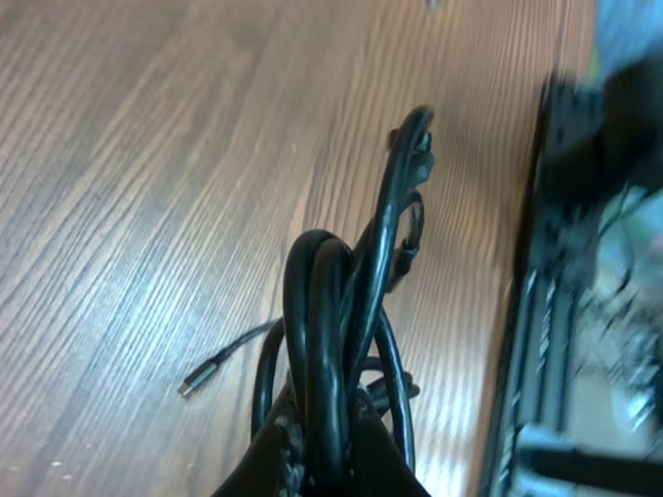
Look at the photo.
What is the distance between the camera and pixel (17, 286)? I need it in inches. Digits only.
12.0
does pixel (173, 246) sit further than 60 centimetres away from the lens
nope
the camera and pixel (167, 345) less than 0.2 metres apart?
nope
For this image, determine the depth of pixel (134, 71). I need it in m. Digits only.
0.379
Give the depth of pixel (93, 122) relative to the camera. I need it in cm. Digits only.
35.5
